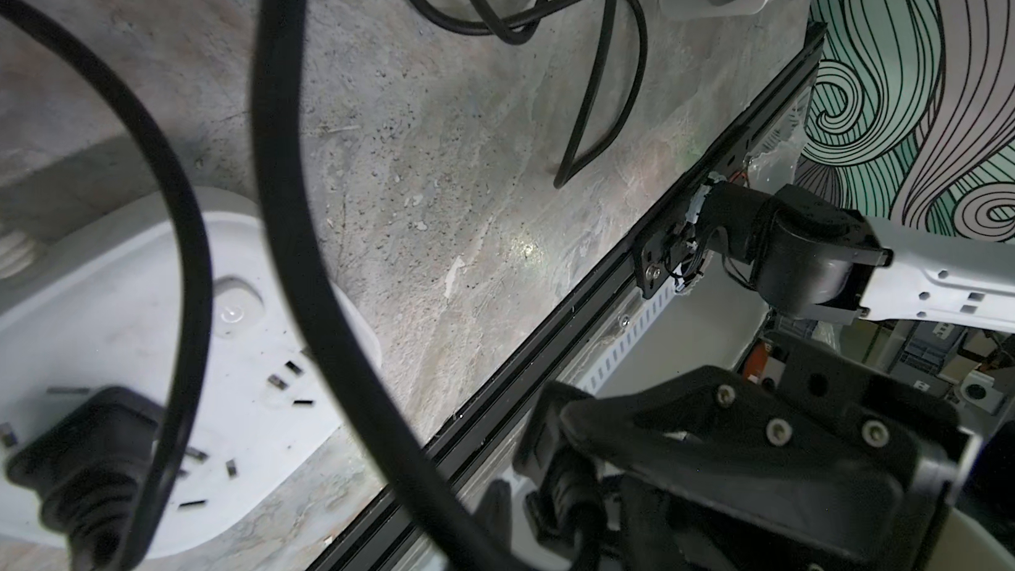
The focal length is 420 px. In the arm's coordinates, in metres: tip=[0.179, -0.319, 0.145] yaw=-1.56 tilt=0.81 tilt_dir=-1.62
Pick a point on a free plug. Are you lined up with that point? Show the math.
Free plug: pixel (555, 477)
Going straight down, the gripper lands at: (334, 272)
Offset right in the picture ≈ 0.001 m
Offset up in the picture ≈ -0.001 m
Picture right, in the arm's axes = (cos(yaw), sin(yaw)) = (cos(-1.56), sin(-1.56)) = (0.011, -1.000)
Picture up, in the arm's axes = (-sin(yaw), cos(yaw)) = (1.000, 0.011)
Move = offset right × picture right + offset up × picture up = 0.001 × (0.011, -1.000) + (-0.001) × (1.000, 0.011) = (-0.001, -0.001) m
Goal = tip + move = (0.179, -0.319) + (-0.001, -0.001) = (0.178, -0.320) m
Distance to move = √((-0.001)² + (-0.001)²) = 0.001 m
Lined up (within 0.02 m)? 0.001 < 0.02, so yes
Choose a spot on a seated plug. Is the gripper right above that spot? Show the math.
Seated plug: pixel (77, 477)
Going straight down, the gripper lands at: (334, 272)
Offset right in the picture ≈ -0.077 m
Offset up in the picture ≈ 0.001 m
Picture right, in the arm's axes = (cos(yaw), sin(yaw)) = (cos(-1.56), sin(-1.56)) = (0.011, -1.000)
Picture up, in the arm's axes = (-sin(yaw), cos(yaw)) = (1.000, 0.011)
Move = offset right × picture right + offset up × picture up = -0.077 × (0.011, -1.000) + 0.001 × (1.000, 0.011) = (0.000, 0.077) m
Goal = tip + move = (0.179, -0.319) + (0.000, 0.077) = (0.179, -0.242) m
Distance to move = √(0.000² + 0.077²) = 0.077 m
Lined up (within 0.02 m)? 0.077 ≥ 0.02, so no
